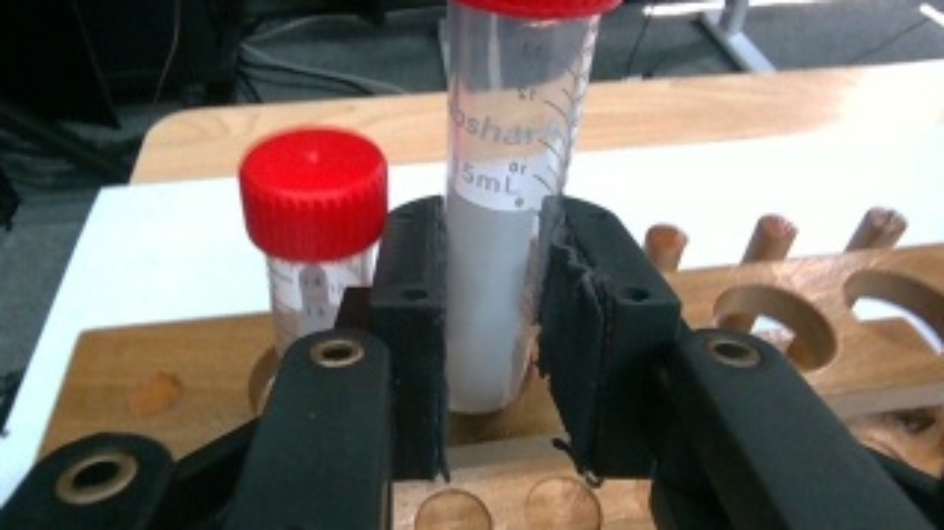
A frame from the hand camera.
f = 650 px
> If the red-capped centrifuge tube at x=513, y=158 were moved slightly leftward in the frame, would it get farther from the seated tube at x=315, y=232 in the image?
No.
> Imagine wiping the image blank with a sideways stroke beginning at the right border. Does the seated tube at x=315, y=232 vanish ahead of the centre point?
No.
